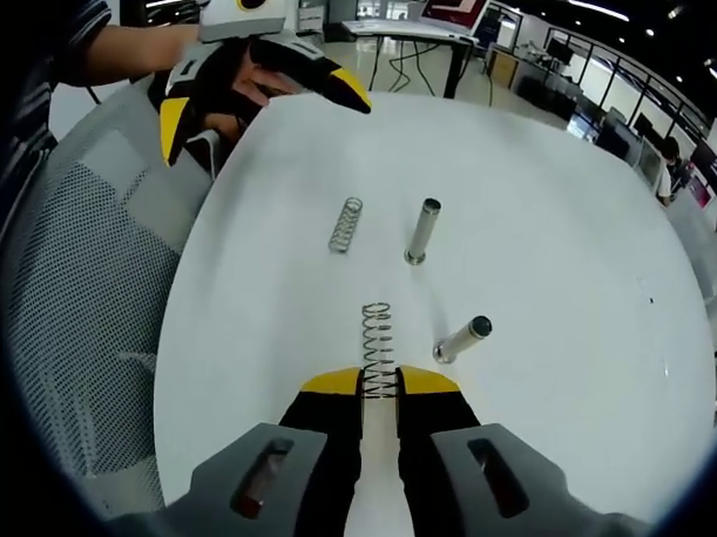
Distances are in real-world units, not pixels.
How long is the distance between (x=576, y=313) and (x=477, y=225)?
0.136 meters

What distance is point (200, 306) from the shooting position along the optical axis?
0.550 feet

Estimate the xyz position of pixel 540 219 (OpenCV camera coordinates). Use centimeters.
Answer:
(21.0, -5.5, 22.8)

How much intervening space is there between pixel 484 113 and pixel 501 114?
2.58 inches

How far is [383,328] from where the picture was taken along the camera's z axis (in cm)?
16.4

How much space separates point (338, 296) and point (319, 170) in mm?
152

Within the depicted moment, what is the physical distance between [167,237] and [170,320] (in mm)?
91

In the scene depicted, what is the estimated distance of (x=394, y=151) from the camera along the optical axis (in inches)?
11.01

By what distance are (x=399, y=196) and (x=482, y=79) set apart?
4.884m

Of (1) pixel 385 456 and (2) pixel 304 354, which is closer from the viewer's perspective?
(1) pixel 385 456

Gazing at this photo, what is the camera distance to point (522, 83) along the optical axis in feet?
9.047

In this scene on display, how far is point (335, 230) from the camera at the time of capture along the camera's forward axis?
0.674 feet

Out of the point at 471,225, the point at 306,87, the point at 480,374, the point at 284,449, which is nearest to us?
the point at 284,449

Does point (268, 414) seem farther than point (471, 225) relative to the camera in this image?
No

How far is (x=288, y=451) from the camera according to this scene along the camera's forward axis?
2.02 inches

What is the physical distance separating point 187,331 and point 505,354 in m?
0.240

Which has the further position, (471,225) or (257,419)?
(471,225)

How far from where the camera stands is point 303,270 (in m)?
0.188

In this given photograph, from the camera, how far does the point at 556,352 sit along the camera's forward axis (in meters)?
0.148

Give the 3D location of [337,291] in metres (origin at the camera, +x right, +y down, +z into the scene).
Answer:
(-0.015, 0.016, 0.179)

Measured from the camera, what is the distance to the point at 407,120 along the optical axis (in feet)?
1.100

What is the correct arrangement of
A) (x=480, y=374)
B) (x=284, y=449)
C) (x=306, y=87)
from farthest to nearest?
(x=306, y=87), (x=480, y=374), (x=284, y=449)

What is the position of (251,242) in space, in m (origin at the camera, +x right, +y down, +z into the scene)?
(-0.093, -0.022, 0.201)
